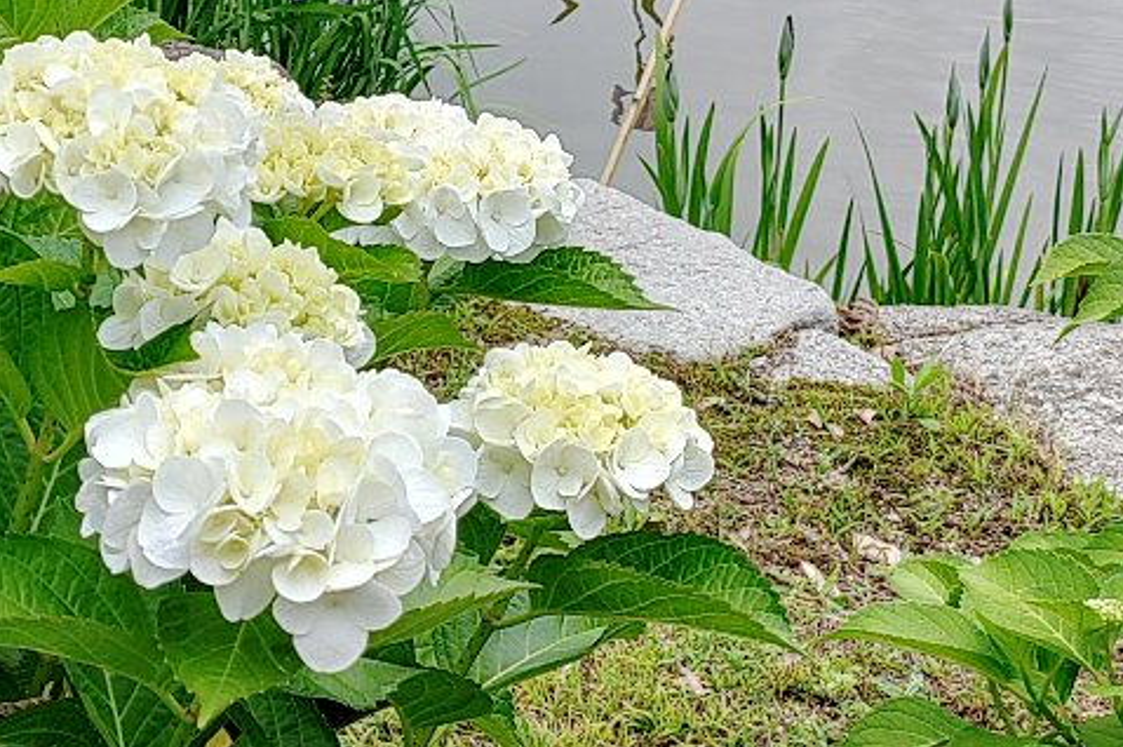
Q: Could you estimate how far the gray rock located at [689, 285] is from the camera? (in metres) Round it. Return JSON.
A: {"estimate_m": 3.7}
